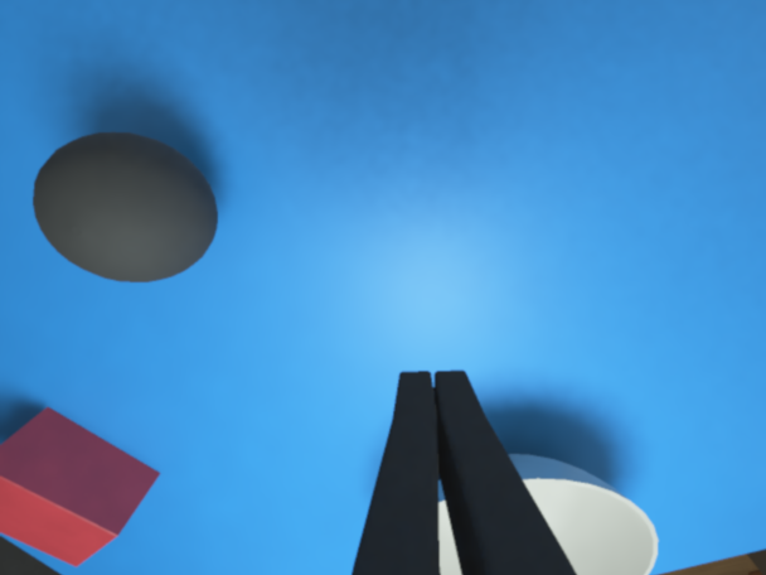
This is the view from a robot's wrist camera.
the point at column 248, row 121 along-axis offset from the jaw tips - 11.6 centimeters.
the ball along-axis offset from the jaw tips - 5.5 centimeters.
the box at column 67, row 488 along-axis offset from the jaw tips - 7.9 centimeters.
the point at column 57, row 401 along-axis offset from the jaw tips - 11.8 centimeters.
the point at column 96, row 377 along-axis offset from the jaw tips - 11.7 centimeters.
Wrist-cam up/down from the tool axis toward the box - Down.
